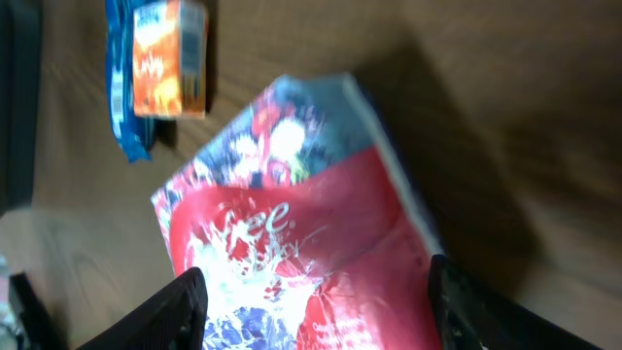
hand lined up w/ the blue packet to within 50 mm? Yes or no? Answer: No
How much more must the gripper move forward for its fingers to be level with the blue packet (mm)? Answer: Approximately 149 mm
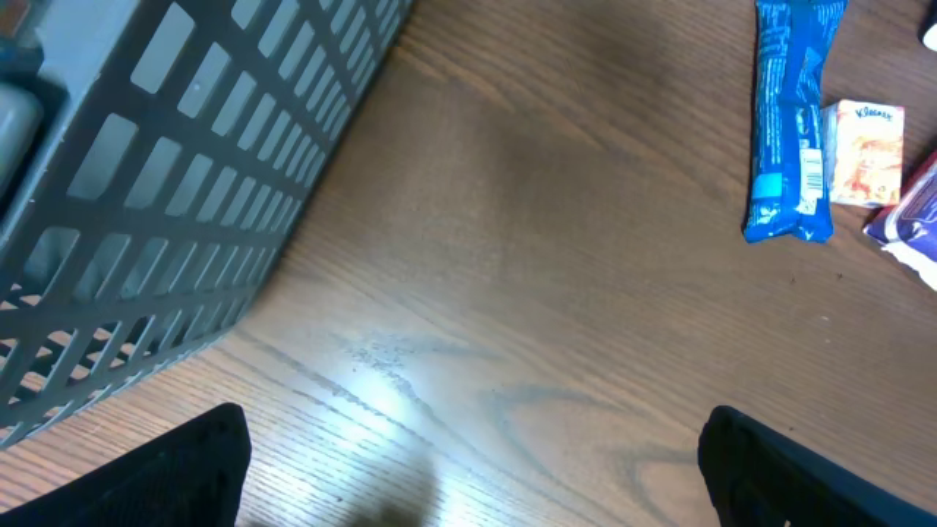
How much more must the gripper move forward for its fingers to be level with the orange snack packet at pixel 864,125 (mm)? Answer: Approximately 292 mm
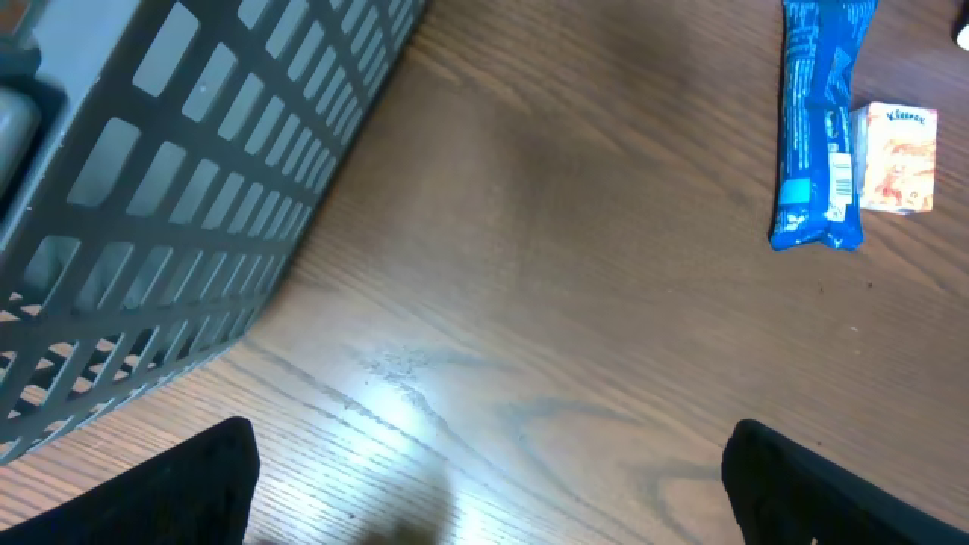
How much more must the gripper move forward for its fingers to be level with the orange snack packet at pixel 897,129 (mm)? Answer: Approximately 290 mm
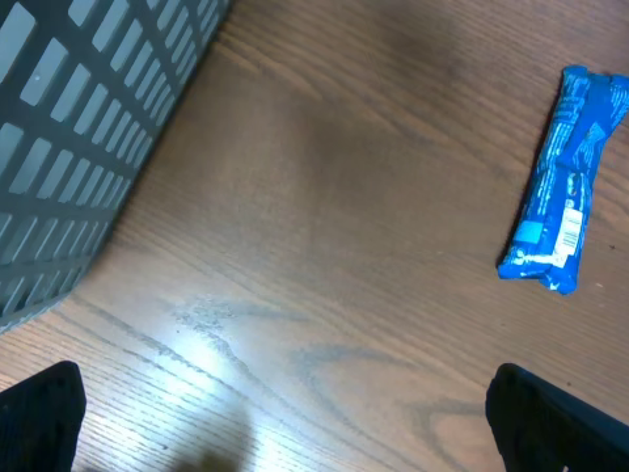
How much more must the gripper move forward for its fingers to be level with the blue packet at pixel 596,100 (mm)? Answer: Approximately 302 mm
